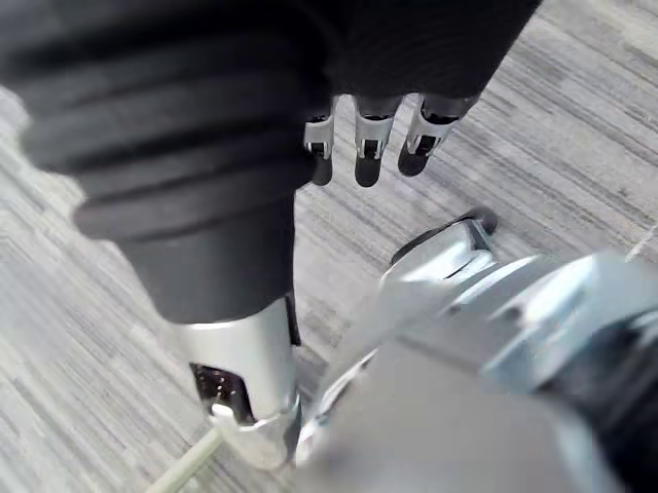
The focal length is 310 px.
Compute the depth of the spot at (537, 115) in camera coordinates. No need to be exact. Around 49 cm.
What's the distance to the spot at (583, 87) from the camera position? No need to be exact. Around 47 cm.
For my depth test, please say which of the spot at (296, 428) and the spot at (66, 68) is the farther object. The spot at (296, 428).
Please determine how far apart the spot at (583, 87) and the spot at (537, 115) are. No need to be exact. Around 7 cm.
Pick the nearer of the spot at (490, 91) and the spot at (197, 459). The spot at (490, 91).
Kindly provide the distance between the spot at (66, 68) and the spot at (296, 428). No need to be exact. Around 8 cm.
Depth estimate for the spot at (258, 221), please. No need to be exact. Around 5 cm.
